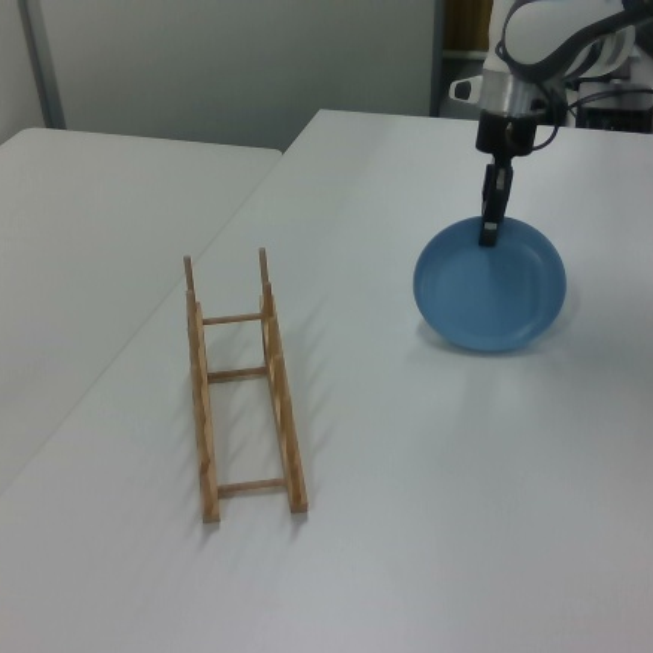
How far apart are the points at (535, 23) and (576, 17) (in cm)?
4.3
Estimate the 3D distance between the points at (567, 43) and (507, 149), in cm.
20.0
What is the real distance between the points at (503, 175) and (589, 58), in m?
0.192
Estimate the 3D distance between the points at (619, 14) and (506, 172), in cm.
27.0
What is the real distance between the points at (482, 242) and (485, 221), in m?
0.030
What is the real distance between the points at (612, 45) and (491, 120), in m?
0.174
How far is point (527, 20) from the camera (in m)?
1.012
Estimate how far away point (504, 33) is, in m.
1.041
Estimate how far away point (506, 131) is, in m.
1.175
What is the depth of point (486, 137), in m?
1.191
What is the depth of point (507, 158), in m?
1.187
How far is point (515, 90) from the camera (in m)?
1.146
